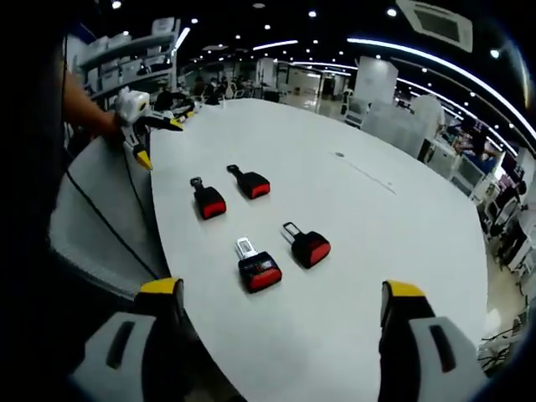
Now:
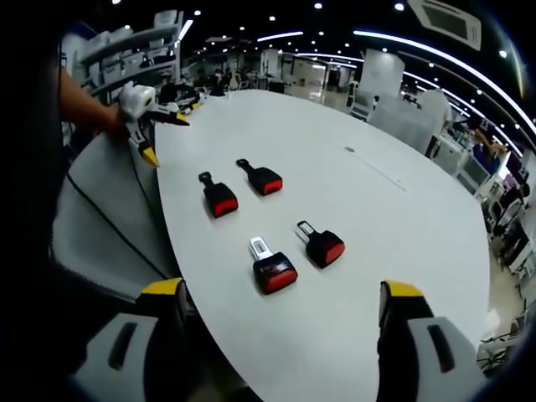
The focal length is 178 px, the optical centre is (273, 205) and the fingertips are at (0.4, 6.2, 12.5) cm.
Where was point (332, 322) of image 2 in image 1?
[317, 321]
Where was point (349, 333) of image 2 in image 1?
[336, 333]
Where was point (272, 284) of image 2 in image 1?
[256, 283]
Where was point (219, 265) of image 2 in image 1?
[206, 265]
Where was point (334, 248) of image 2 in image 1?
[319, 248]
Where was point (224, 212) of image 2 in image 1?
[213, 214]
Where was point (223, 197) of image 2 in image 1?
[212, 200]
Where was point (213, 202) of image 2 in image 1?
[203, 205]
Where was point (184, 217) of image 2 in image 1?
[175, 219]
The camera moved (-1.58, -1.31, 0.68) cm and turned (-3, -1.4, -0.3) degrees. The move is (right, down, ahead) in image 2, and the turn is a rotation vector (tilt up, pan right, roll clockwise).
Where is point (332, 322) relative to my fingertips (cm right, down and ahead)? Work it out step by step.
Same point in image 1: (317, 321)
Lens distortion: too large to triangulate
Depth by eye ~ 19.1 cm
Right of the camera ~ 7.8 cm
Down from the camera ~ 15.8 cm
Offset = (right, down, depth) - fingertips = (7.8, 15.8, 19.1) - (0.4, 6.2, 12.5) = (7.4, 9.6, 6.6) cm
Between the fingers? no
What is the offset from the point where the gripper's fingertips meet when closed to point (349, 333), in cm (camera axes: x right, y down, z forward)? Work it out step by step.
Same point in image 1: (336, 333)
Lens distortion: too large to triangulate
Depth by eye ~ 17.7 cm
Right of the camera ~ 10.2 cm
Down from the camera ~ 17.3 cm
Offset = (right, down, depth) - fingertips = (10.2, 17.3, 17.7) - (0.4, 6.2, 12.5) = (9.8, 11.1, 5.2) cm
Between the fingers? no
